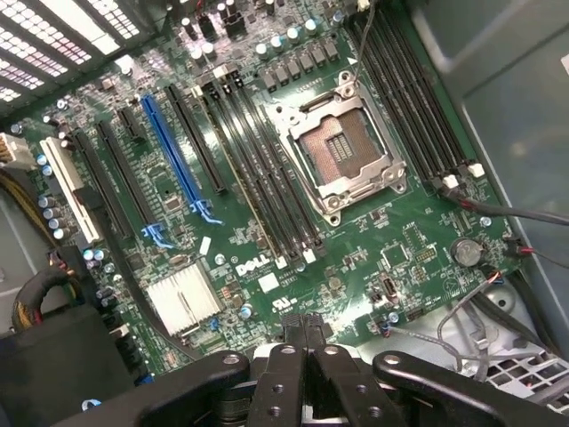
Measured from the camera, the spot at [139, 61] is twenty-seven centimetres away.
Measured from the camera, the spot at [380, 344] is twenty-seven centimetres away.
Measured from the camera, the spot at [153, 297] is twenty-six centimetres away.
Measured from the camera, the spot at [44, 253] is twenty-seven centimetres away.
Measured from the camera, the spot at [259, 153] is twenty-seven centimetres away.
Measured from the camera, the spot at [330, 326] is twenty-seven centimetres away.
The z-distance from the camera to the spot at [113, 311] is twenty-eight centimetres.
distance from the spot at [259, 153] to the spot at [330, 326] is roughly fourteen centimetres
